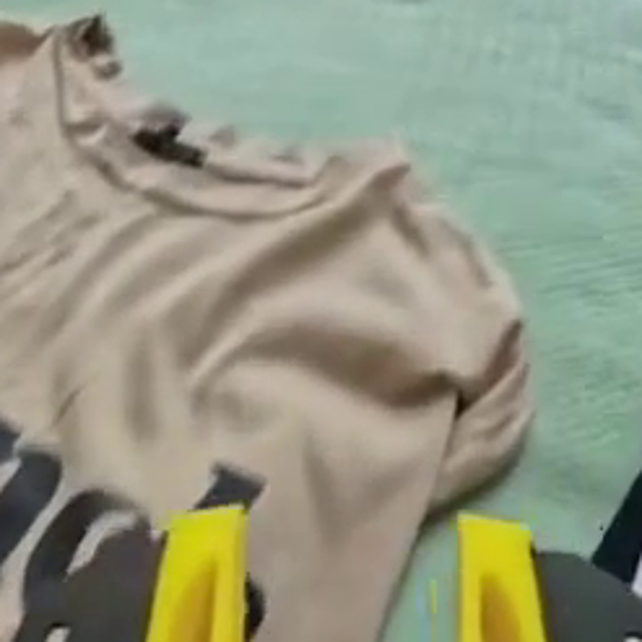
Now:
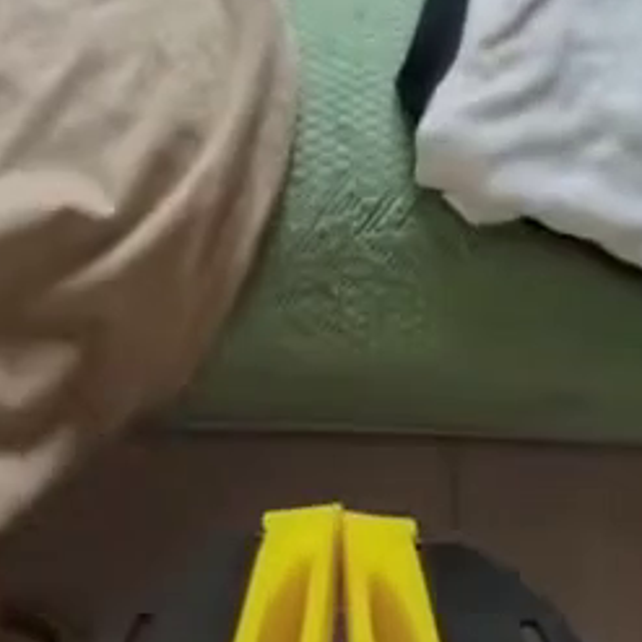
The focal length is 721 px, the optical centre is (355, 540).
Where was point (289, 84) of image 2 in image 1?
out of view
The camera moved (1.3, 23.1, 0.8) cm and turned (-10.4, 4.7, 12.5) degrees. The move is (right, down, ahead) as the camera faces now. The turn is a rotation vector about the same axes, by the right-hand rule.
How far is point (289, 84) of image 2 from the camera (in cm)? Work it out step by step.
Same point in image 1: out of view, so can't triangulate
Depth ≈ 26.5 cm
